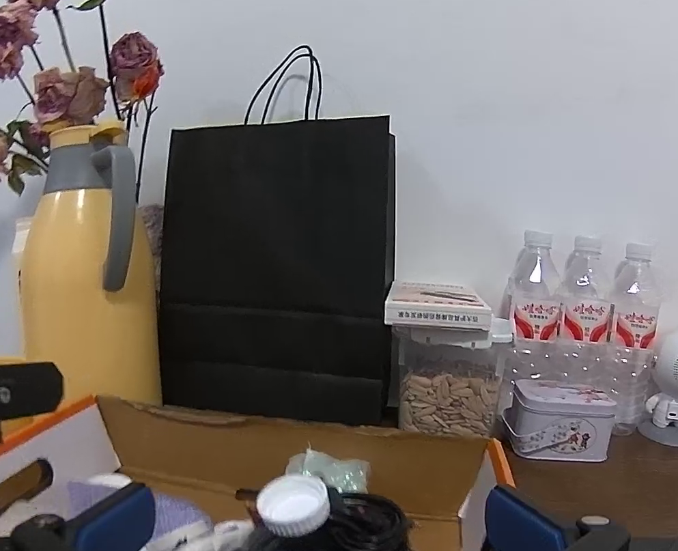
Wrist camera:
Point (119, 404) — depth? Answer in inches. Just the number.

15.2

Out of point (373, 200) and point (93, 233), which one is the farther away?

point (373, 200)

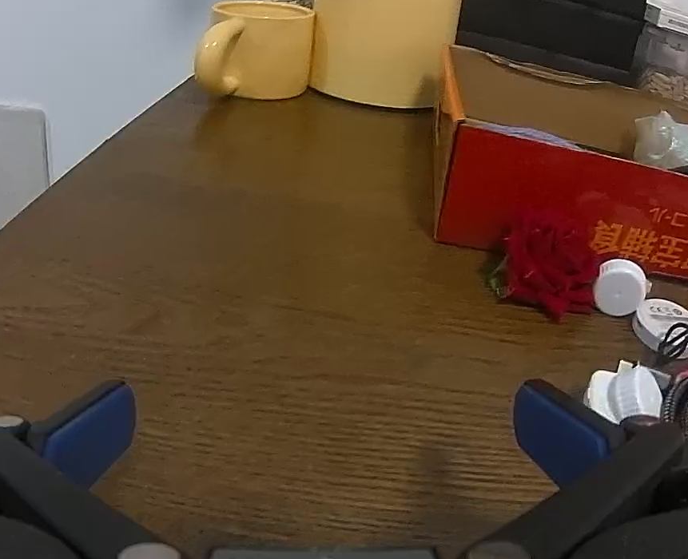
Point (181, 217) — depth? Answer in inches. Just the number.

12.9

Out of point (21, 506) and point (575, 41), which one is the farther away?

point (575, 41)

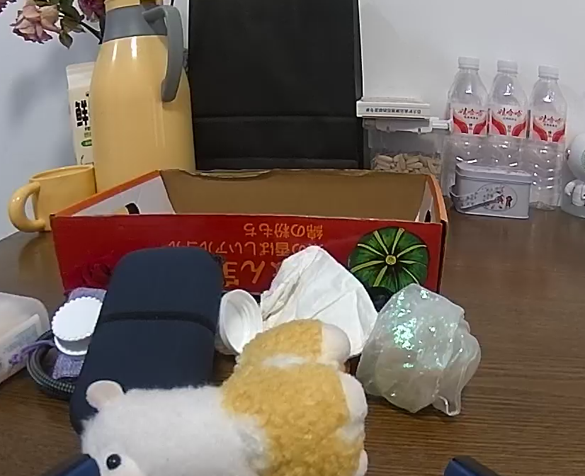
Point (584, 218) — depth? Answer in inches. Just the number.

28.5

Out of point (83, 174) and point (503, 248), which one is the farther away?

point (83, 174)

